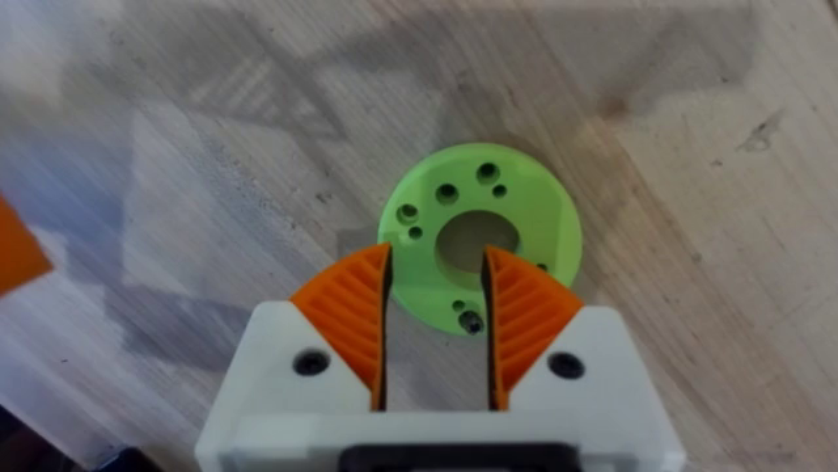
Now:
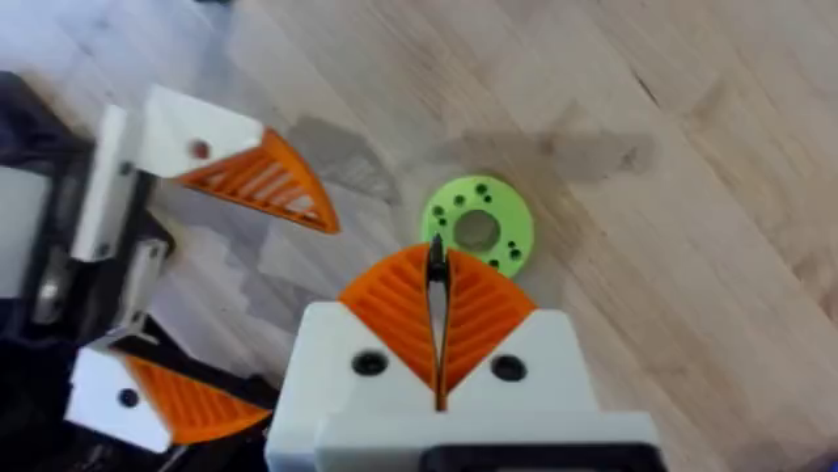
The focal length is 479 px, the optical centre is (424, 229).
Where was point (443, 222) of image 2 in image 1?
[415, 232]
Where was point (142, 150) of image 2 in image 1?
out of view
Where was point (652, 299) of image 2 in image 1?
[760, 358]
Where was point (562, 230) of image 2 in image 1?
[625, 249]
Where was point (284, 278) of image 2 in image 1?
[154, 315]
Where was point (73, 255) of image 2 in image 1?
out of view
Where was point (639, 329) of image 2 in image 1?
[730, 400]
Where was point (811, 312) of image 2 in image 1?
out of view
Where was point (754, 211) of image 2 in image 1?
out of view
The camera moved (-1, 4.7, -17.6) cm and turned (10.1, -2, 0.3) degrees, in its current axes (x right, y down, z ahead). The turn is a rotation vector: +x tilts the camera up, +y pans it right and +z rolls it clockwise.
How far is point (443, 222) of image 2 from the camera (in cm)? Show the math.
In image 1: (415, 232)
Lens distortion: small
Corrected for the turn = (415, 232) rotated by (-10.1, 2, -0.3) degrees = (432, 317)
Parallax in y = 317 - 222 = 95 px
Pixels from centre = 317 - 229 = 88 px
Depth = (focal length * move down - pixels from centre * move ahead) / parallax = (479 * 4.7 - 88 * (-17.6)) / 95 = (2251.3 - (-1548.8)) / 95 = 3800.1 / 95 = 40.0 cm
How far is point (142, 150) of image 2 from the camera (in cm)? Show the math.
In image 1: out of view, so can't triangulate
Depth by eye ≈ 22.2 cm
